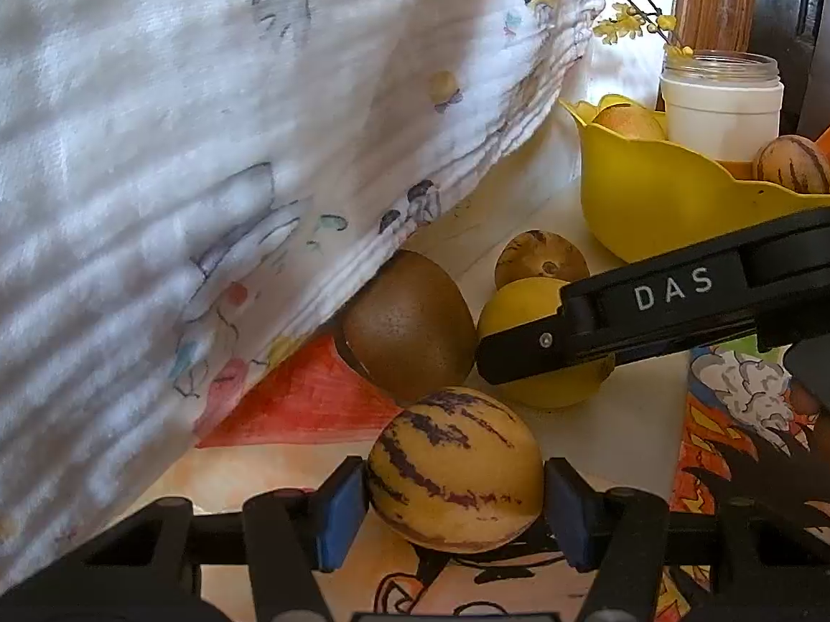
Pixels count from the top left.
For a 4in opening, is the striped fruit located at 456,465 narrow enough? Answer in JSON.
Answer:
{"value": true}
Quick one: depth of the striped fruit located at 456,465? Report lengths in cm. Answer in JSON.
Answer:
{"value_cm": 13.3}
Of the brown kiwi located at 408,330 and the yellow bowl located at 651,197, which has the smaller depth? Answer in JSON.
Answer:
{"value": "brown kiwi"}
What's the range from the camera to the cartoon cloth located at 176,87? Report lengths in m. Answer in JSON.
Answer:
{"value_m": 0.068}
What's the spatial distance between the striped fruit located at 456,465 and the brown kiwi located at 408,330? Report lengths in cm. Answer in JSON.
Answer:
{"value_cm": 7.6}
